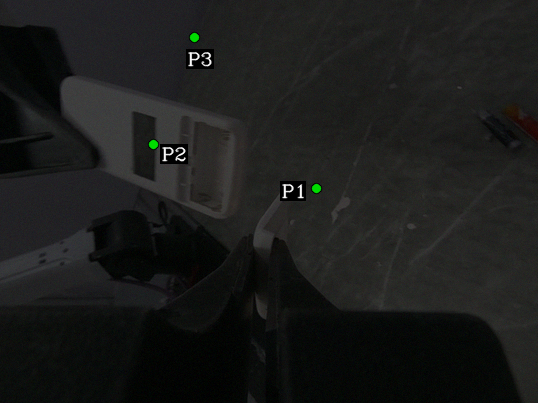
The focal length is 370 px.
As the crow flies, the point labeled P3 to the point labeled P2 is 636 mm.
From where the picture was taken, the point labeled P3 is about 753 mm away.
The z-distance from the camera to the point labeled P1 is 414 mm.
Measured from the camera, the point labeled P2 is 203 mm away.
